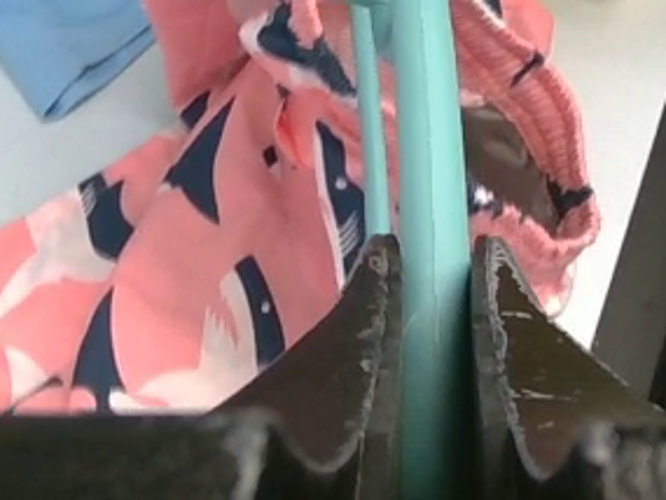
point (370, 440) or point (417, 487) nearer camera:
Point (370, 440)
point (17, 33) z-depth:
51.7 cm
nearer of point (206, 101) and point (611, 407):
Point (611, 407)
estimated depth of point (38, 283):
47.0 cm
